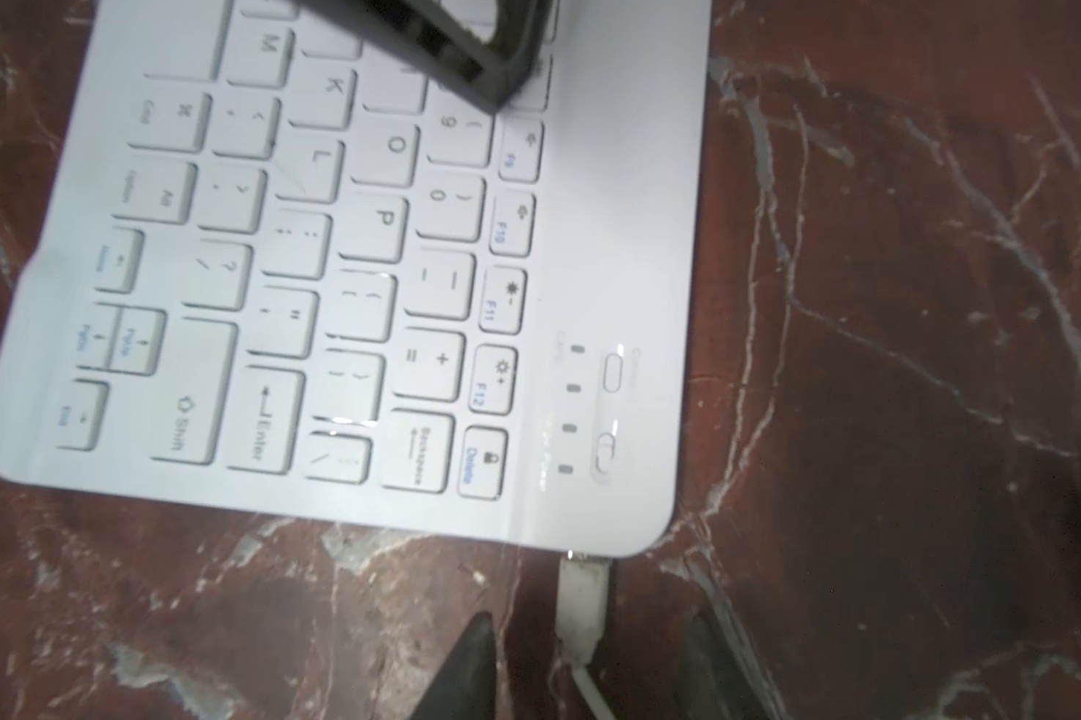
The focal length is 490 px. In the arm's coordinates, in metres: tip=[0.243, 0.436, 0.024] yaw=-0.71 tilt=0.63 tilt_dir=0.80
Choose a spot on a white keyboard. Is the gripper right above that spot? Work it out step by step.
White keyboard: at (351, 302)
Where the gripper would land: (586, 628)
Offset right in the image ≈ -0.052 m
Offset up in the image ≈ 0.063 m
Image right, in the arm's axes = (cos(yaw), sin(yaw)) = (cos(-0.71), sin(-0.71)) = (0.758, -0.652)
Image up, in the arm's axes = (-sin(yaw), cos(yaw)) = (0.652, 0.758)
Move = offset right × image right + offset up × image up = -0.052 × (0.758, -0.652) + 0.063 × (0.652, 0.758) = (0.002, 0.082) m
New position = tip + move = (0.243, 0.436) + (0.002, 0.082) = (0.245, 0.518) m
Length of the move = √(0.002² + 0.082²) = 0.082 m
Lined up (within 0.02 m)? 0.082 ≥ 0.02, so no
